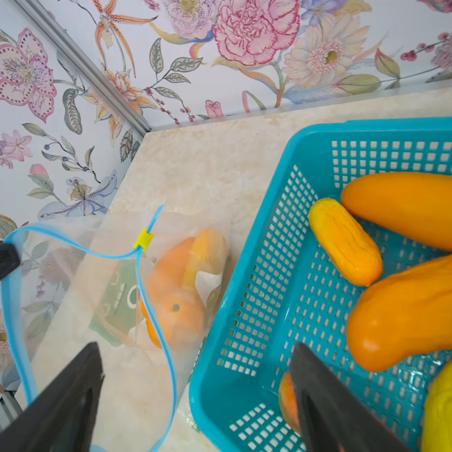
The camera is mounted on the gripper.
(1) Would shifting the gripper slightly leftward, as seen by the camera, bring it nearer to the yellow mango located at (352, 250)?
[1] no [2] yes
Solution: 1
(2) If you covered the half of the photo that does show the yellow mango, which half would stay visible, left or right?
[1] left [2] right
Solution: 1
